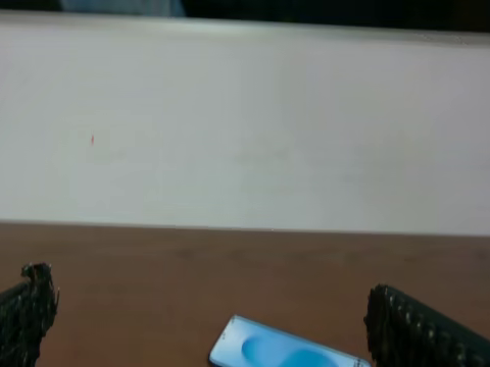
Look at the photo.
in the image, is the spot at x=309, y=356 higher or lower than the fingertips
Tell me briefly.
In the image, the spot at x=309, y=356 appears lower than the fingertips.
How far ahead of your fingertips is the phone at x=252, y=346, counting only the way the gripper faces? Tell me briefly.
17.3 centimeters from the fingertips.
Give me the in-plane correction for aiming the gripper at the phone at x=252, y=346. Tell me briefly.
I'd say 4.5 centimeters to the right and 24.3 centimeters down.
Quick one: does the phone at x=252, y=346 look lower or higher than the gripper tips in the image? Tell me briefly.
The phone at x=252, y=346 is lower in the image.
